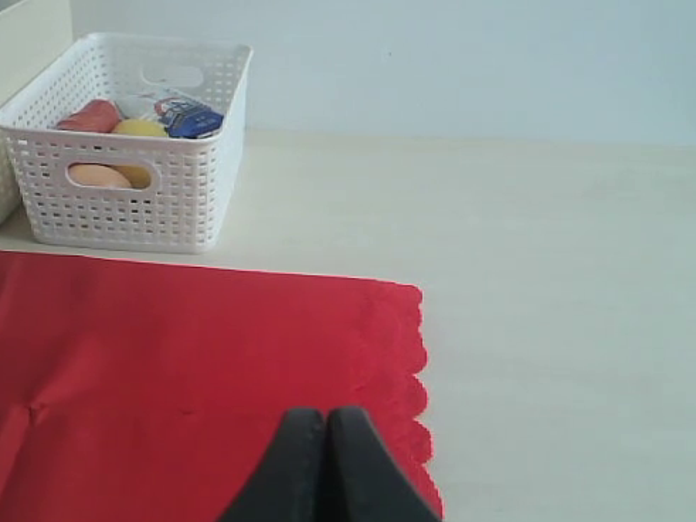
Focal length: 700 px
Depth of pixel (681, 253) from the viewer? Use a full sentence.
The estimated depth of pixel (681, 253) from the camera is 53.7 centimeters.

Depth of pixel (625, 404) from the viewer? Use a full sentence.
The estimated depth of pixel (625, 404) from the camera is 39.3 centimeters.

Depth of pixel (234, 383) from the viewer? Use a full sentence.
The estimated depth of pixel (234, 383) from the camera is 36.8 centimeters.

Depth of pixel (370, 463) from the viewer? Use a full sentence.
The estimated depth of pixel (370, 463) from the camera is 9.5 centimeters.

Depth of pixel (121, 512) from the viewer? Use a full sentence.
The estimated depth of pixel (121, 512) from the camera is 29.8 centimeters.

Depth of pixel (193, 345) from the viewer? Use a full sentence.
The estimated depth of pixel (193, 345) from the camera is 39.0 centimeters.

